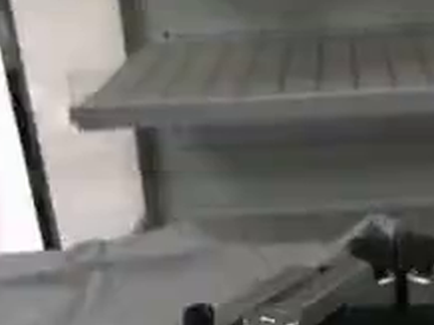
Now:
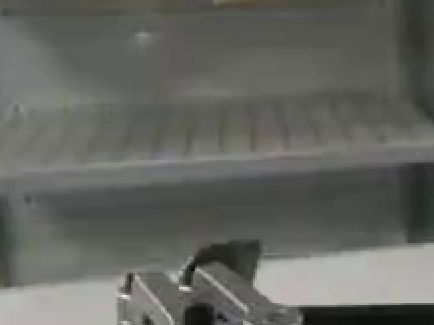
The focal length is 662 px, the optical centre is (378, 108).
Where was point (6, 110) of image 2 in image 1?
[157, 35]
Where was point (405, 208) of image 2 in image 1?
out of view
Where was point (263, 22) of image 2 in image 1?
out of view
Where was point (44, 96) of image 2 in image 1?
[196, 20]
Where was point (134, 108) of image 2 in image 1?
[290, 34]
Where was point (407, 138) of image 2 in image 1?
out of view
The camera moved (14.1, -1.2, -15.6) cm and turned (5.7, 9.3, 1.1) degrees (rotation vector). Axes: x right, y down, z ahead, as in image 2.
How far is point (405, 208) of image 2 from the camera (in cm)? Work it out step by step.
Same point in image 1: out of view, so can't triangulate
Depth ≈ 157.7 cm
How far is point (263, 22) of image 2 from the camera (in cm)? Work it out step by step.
Same point in image 1: out of view, so can't triangulate
Depth ≈ 146.4 cm
